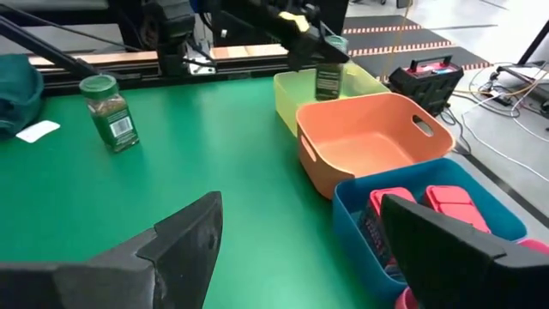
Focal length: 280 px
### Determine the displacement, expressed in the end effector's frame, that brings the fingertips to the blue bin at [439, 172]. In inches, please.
8.4 inches right, 3.9 inches down, 10.0 inches forward.

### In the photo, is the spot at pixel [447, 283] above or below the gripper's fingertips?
Below.

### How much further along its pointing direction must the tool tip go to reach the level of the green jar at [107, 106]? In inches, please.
Roughly 11.4 inches.

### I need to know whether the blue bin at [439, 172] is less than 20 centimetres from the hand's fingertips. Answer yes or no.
No.

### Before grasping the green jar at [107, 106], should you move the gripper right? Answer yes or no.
No.

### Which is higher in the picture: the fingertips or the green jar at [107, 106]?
The green jar at [107, 106].

